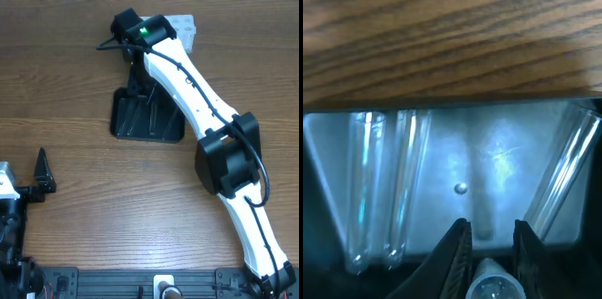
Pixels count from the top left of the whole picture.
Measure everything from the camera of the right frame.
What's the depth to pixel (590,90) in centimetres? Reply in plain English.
It's 14.2 centimetres away.
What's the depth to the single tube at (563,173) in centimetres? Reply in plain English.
It's 16.0 centimetres away.
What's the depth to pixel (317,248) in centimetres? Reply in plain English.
It's 17.2 centimetres away.
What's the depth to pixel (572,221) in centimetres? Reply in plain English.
It's 17.3 centimetres away.
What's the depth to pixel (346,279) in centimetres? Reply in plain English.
It's 18.9 centimetres away.
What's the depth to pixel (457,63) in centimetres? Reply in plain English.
It's 14.2 centimetres away.
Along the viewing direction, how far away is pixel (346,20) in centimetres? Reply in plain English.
Pixel (346,20) sits about 13.9 centimetres away.
